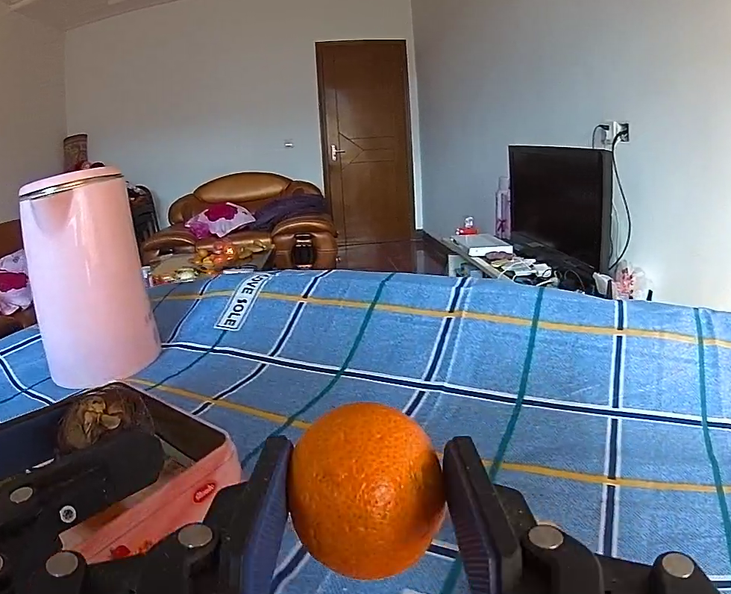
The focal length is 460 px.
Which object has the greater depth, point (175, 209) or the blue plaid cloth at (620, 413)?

point (175, 209)

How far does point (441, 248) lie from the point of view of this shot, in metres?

3.92 metres

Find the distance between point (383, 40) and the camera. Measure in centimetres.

401 centimetres

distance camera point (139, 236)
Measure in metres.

3.68 metres

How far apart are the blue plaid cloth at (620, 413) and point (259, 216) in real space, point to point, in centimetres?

351 centimetres

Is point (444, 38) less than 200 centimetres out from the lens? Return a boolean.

false

